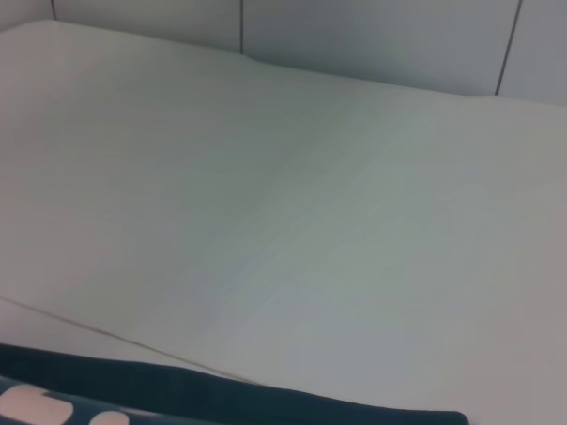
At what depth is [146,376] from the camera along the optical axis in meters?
0.374

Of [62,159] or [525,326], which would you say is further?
[62,159]

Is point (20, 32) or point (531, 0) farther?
point (20, 32)

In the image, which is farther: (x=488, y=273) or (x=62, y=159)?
(x=62, y=159)

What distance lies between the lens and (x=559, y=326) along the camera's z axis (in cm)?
42.9

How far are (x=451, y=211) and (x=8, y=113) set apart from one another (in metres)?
0.535

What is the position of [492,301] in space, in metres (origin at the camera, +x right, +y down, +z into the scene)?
(0.165, 0.070, 0.449)

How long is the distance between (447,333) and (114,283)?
257 mm

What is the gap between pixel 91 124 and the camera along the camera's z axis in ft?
2.258

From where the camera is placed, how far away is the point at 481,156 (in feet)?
2.159

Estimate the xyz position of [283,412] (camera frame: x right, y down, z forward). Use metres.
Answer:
(0.000, 0.124, 0.354)

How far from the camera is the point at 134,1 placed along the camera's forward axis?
3.118ft

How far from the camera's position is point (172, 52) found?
917 millimetres

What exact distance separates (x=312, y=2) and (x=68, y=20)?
47.4cm

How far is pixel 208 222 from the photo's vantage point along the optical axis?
52.6 cm

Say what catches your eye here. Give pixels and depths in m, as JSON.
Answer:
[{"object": "tiled wall", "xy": [360, 31], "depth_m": 0.817}, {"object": "blue shirt", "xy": [200, 403], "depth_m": 0.357}]

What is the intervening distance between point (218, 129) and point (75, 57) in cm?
32.8

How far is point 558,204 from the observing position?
1.891 ft
